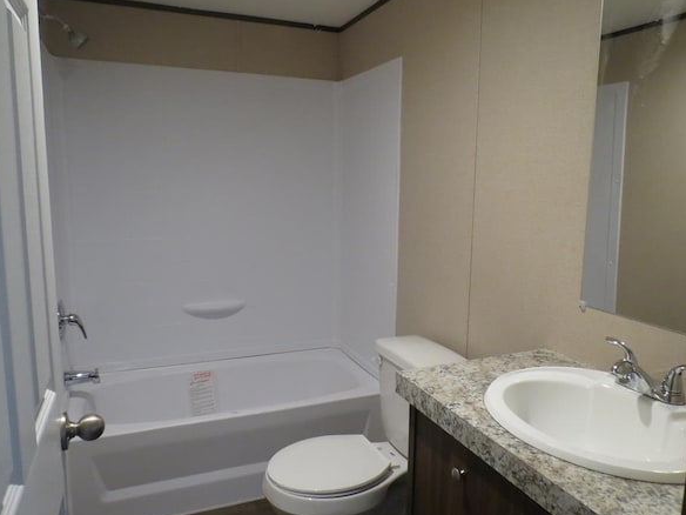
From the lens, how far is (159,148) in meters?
2.90

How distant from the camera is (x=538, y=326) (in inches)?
66.7

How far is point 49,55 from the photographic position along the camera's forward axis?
2551mm

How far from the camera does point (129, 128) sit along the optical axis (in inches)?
111

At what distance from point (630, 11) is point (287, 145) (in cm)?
210

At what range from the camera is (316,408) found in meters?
2.54

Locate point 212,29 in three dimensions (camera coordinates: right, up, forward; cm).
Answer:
(-72, 125, 289)

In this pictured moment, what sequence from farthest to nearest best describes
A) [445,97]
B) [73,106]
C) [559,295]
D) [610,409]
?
[73,106], [445,97], [559,295], [610,409]

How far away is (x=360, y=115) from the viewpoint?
116 inches

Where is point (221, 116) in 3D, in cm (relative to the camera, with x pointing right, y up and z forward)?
(-69, 80, 299)

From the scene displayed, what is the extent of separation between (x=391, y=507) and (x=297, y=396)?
128 cm

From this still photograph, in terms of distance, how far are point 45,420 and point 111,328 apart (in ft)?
7.25

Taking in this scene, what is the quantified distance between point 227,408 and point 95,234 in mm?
1231

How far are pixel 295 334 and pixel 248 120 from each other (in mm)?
1340

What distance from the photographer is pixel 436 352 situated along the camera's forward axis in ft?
6.81

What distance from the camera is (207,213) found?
3027mm

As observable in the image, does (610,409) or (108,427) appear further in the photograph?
(108,427)

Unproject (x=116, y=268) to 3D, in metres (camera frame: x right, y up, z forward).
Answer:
(-1.24, -0.06, 2.89)

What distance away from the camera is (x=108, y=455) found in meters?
2.29

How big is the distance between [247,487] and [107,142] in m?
1.91

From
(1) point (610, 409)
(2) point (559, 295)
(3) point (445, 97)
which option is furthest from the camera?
(3) point (445, 97)

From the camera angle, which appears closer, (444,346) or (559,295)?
(559,295)

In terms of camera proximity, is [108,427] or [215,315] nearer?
[108,427]
